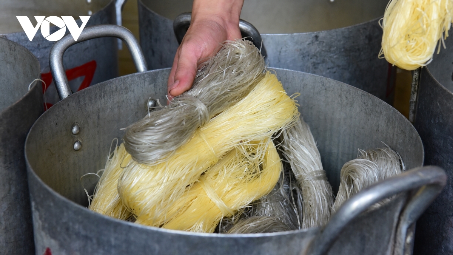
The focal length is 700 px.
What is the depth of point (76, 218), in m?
0.708
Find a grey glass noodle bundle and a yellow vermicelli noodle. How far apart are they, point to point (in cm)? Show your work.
Grey glass noodle bundle: at (196, 103), depth ≈ 85.6 cm
Yellow vermicelli noodle: at (224, 189), depth ≈ 89.6 cm
Gap across the image ≈ 11.4 cm
Depth gap = 89.6 - 85.6 = 4.0 cm
Total distance = sqrt(gap across the image^2 + depth gap^2) = sqrt(11.4^2 + 4.0^2) = 12.1 cm
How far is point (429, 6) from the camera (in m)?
0.795
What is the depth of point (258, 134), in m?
0.898
